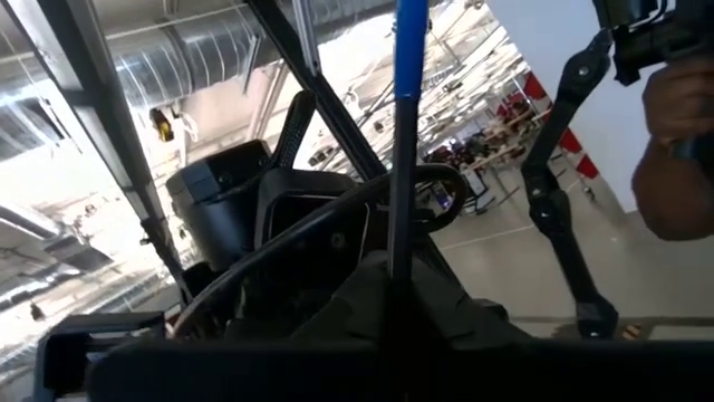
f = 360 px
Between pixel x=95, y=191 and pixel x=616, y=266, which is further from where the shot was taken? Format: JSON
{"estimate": "pixel x=95, y=191"}
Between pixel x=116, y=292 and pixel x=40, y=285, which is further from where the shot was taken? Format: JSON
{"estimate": "pixel x=116, y=292"}
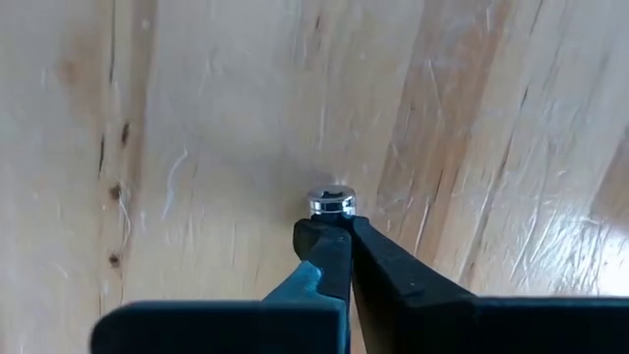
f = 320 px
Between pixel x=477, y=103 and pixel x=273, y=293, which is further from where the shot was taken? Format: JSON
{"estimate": "pixel x=477, y=103"}
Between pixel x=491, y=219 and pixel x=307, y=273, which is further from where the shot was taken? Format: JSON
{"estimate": "pixel x=491, y=219"}
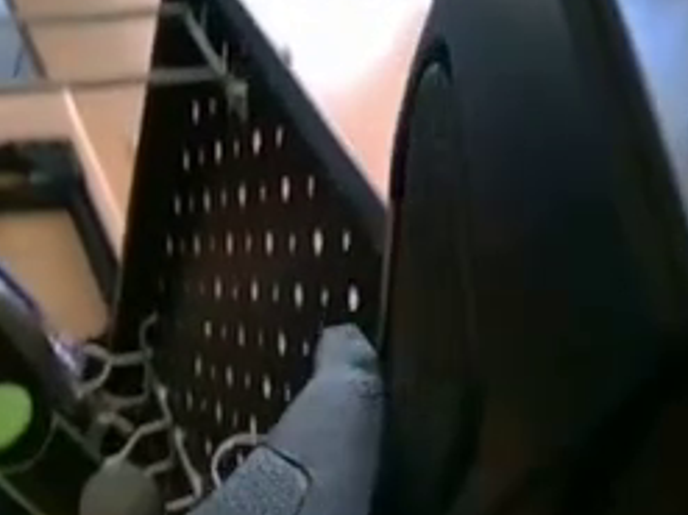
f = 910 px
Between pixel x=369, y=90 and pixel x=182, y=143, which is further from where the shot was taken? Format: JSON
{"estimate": "pixel x=369, y=90"}
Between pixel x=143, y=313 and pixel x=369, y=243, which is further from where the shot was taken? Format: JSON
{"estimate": "pixel x=143, y=313"}
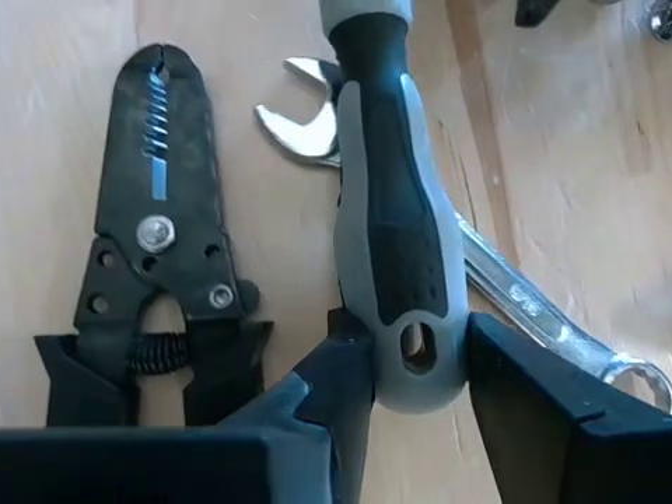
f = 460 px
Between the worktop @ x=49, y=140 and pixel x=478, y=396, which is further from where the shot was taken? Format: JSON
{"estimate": "worktop @ x=49, y=140"}
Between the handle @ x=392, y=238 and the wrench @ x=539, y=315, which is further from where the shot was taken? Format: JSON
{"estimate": "wrench"}
